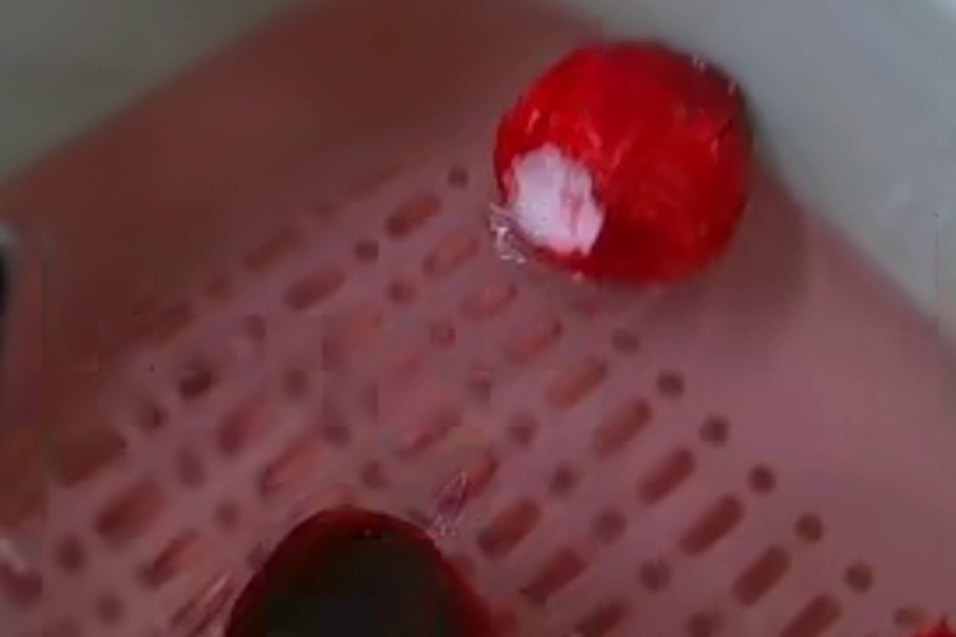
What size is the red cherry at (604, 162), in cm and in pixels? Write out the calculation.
True size ~ 3.0 cm
Edges: (495, 162), (751, 162)
Size in pixels = 751 - 495 = 256 px
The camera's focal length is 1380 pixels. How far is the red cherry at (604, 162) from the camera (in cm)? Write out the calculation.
Depth = focal length * true size / size in pixels = 1380 * 3.0 / 256 = 16.2 cm
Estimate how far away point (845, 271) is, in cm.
16.3
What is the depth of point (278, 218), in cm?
17.7
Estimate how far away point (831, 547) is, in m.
0.153
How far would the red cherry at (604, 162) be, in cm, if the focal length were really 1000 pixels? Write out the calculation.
Depth = focal length * true size / size in pixels = 1000 * 3.0 / 256 = 11.7 cm
